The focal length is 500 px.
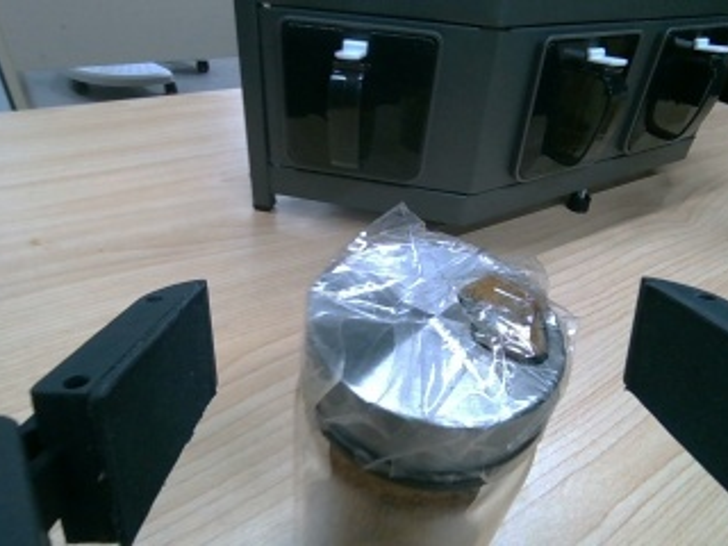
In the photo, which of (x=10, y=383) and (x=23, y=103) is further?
(x=23, y=103)

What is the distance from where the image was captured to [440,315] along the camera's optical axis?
12.3 cm

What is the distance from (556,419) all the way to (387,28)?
0.565 feet

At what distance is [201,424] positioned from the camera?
166mm

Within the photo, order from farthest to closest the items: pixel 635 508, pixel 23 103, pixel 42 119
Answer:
pixel 23 103, pixel 42 119, pixel 635 508

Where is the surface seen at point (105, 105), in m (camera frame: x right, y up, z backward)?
(-0.202, 0.131, -0.385)

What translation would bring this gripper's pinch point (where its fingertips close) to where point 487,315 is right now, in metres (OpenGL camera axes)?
(0.021, -0.003, -0.010)

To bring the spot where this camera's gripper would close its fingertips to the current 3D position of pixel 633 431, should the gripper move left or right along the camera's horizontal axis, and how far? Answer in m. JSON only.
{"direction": "right", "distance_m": 0.089}

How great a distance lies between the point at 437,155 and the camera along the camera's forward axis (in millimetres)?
239

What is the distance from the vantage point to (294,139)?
24.7 centimetres

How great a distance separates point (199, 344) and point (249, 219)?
0.191m

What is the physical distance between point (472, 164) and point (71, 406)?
209 millimetres

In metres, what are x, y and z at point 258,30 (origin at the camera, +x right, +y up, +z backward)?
(-0.048, 0.110, -0.224)

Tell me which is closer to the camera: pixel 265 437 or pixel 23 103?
pixel 265 437

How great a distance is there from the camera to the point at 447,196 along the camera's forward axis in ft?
0.820

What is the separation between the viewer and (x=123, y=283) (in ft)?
0.727

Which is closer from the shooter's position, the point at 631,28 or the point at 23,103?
the point at 631,28

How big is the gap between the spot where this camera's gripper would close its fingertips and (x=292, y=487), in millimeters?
77

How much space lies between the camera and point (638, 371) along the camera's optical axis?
0.311 ft

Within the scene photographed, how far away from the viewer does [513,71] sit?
0.713ft

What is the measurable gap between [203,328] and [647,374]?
0.273ft

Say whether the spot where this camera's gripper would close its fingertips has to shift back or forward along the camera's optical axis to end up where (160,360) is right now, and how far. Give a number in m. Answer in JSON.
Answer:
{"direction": "back", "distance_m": 0.038}

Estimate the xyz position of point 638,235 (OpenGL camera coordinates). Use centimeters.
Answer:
(16.5, 2.3, -29.5)

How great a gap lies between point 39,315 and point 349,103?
0.155 meters

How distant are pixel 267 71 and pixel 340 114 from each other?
0.050m

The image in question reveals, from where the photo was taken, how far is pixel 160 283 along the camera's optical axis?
22.3 cm

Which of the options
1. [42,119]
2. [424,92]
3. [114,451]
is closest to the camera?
[114,451]
